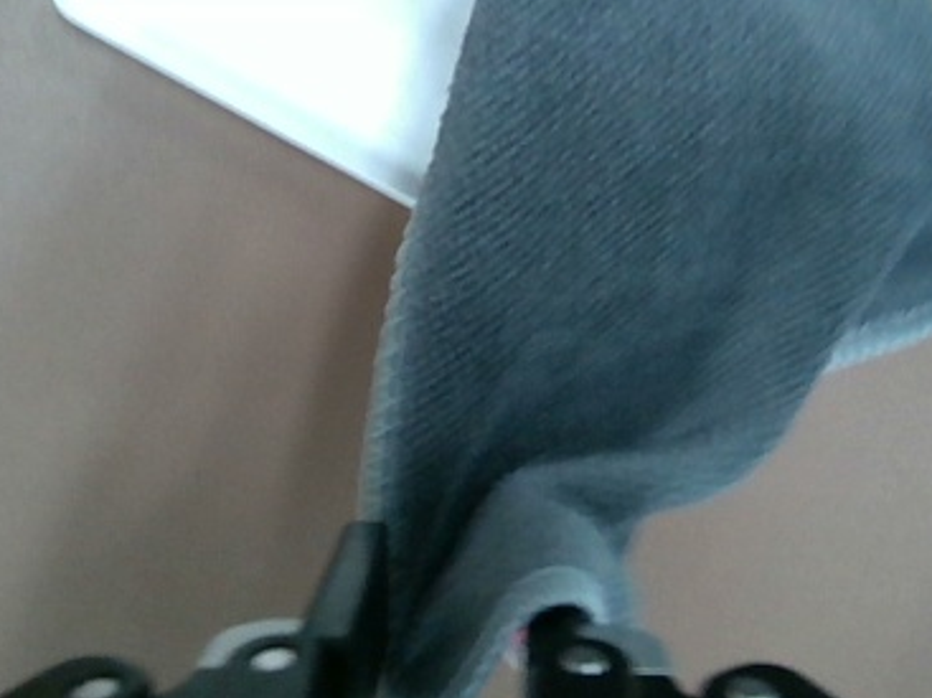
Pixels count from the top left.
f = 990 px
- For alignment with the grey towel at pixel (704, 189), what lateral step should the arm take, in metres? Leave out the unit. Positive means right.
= +0.041
